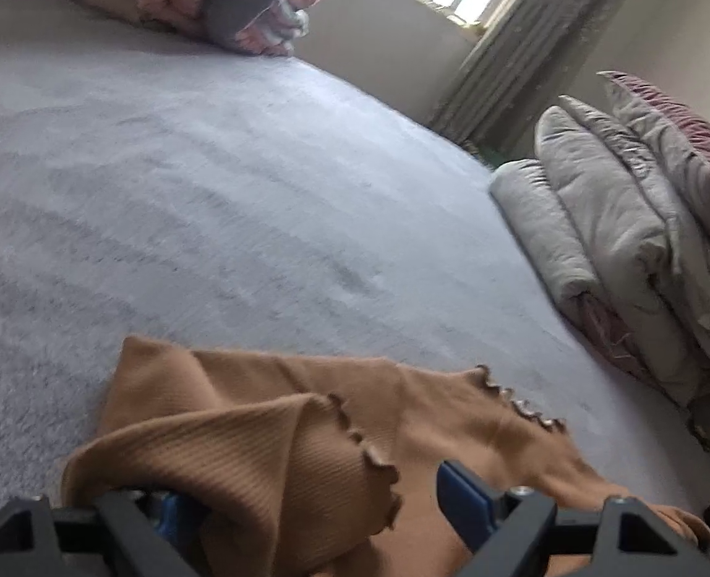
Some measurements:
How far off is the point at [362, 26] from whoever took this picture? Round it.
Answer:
around 209 centimeters
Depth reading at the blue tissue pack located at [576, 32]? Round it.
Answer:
no blue tissue pack visible
